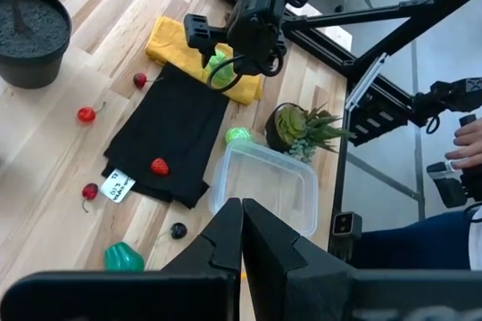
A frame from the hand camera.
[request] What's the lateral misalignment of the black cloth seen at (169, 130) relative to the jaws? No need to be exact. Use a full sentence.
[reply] To line the gripper up with the black cloth seen at (169, 130), it needs to move 10 centimeters to the left.
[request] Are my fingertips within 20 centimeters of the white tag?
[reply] Nope.
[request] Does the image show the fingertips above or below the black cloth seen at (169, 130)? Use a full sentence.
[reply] In the image, the fingertips are below the black cloth seen at (169, 130).
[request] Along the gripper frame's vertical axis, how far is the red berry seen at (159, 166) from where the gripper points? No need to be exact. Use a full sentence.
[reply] The gripper's vertical error to the red berry seen at (159, 166), expressed in its own frame, is 10 centimeters down.
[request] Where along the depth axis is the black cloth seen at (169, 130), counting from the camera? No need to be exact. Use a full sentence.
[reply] The black cloth seen at (169, 130) is at a depth of 49 centimeters.
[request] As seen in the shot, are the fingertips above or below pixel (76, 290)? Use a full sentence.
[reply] The fingertips appear above pixel (76, 290) in the shot.
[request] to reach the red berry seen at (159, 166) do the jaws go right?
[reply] Nope.
